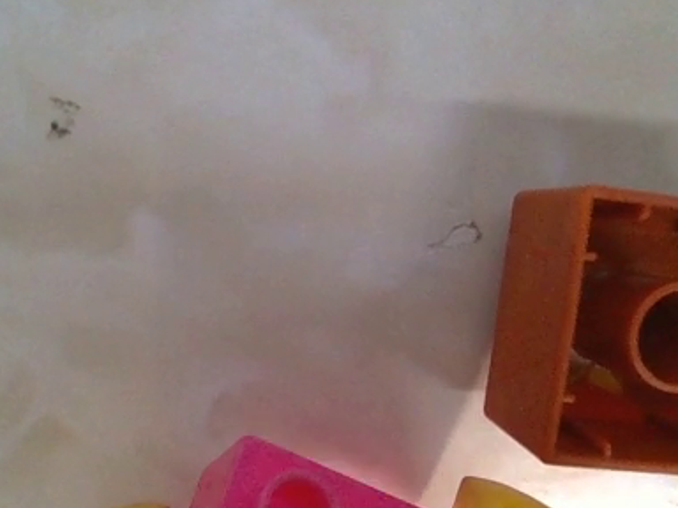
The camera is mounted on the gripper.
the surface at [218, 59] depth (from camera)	94 millimeters
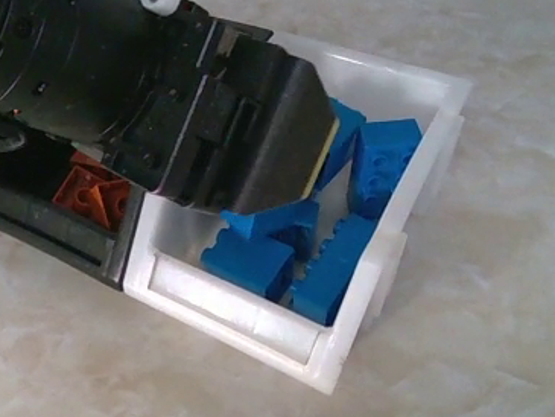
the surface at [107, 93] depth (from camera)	190 millimeters
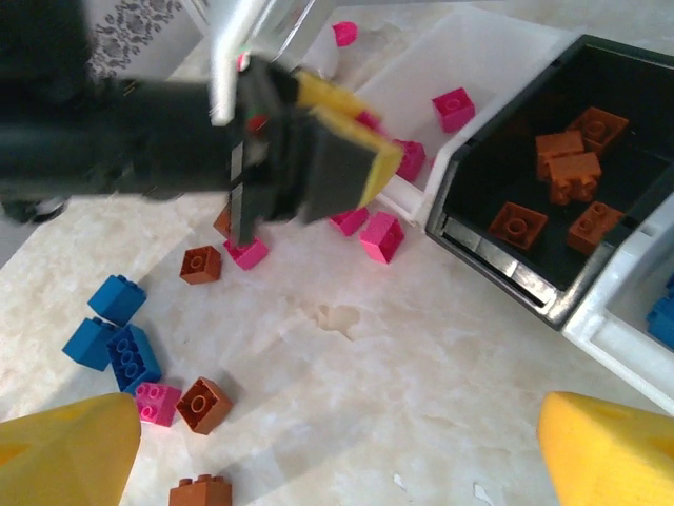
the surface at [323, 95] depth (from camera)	226 millimeters
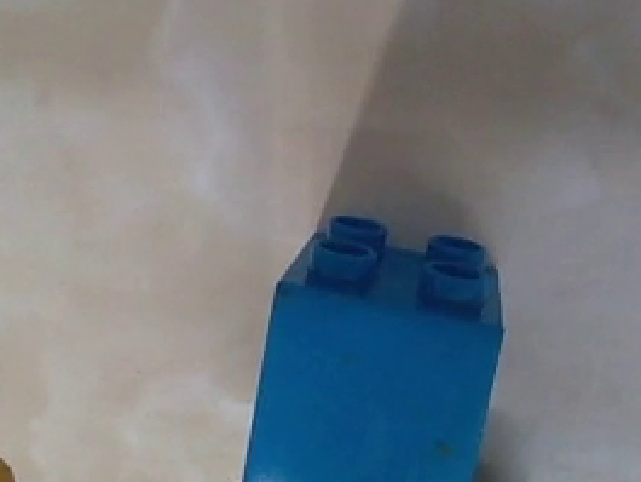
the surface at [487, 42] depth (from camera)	149 millimeters
